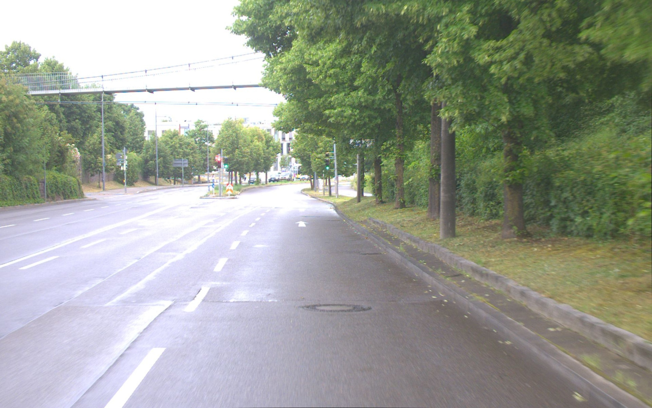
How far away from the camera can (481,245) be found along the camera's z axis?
19.7 metres

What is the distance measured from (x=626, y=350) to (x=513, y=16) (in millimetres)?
10035

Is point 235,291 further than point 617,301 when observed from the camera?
Yes

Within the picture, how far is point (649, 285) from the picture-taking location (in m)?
11.6

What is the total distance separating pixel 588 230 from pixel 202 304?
632 cm

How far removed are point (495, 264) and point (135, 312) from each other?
5426mm

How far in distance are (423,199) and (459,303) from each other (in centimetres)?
2637

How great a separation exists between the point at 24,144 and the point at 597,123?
28485mm

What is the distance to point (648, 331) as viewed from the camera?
920 centimetres

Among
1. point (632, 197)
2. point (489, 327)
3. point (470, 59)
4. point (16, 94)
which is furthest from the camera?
point (16, 94)

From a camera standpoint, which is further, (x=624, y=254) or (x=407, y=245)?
(x=407, y=245)

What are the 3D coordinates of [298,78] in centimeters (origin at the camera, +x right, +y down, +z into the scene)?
(-85, -409, 3934)

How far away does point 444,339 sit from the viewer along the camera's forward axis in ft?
36.6

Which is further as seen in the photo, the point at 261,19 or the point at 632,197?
the point at 261,19

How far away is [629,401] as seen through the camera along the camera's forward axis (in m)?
7.52

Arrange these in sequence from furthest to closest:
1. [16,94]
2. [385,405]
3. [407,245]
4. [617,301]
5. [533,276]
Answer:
[16,94], [407,245], [533,276], [617,301], [385,405]

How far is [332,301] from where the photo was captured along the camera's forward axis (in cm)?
1476

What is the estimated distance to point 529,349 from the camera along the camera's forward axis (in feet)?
33.9

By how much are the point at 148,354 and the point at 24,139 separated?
4895 centimetres

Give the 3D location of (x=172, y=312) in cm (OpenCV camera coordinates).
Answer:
(-174, 129, 1339)

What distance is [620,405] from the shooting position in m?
7.41

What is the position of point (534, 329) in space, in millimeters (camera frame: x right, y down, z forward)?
(1982, 1214, 10966)

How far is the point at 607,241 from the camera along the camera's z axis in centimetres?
1654
